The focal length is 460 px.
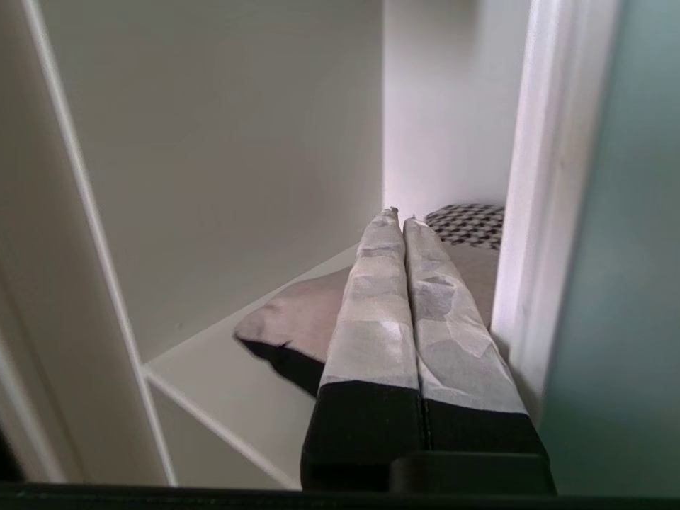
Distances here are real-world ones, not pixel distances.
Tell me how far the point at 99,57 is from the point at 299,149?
9.54 inches

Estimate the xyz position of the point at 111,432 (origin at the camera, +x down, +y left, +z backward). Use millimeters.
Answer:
(197, 252, -514)

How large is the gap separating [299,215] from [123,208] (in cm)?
22.6

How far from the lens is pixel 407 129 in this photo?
0.660 metres

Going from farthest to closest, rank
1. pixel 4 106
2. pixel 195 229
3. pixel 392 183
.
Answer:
pixel 392 183, pixel 195 229, pixel 4 106

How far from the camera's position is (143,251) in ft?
1.528

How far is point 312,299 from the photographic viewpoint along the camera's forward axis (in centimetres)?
39.7

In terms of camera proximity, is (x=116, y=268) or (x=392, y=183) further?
(x=392, y=183)

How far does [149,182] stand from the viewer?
17.82 inches

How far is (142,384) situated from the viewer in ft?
1.663

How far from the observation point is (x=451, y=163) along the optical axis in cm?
63.2

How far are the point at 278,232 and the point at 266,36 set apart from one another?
22.8 cm

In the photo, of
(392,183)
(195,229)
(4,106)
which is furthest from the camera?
(392,183)

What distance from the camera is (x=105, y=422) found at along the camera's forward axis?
0.505 metres

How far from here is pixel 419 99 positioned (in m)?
0.630

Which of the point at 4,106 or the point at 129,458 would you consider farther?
the point at 129,458

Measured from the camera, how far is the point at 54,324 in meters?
0.439

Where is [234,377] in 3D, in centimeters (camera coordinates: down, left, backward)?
(13.0, 11.1, -48.7)

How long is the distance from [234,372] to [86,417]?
0.523 feet

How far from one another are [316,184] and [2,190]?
0.340 meters

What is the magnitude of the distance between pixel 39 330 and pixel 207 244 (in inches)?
6.97

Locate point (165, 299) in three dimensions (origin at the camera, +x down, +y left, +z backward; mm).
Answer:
(48, 186, -498)

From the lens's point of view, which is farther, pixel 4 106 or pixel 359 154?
pixel 359 154
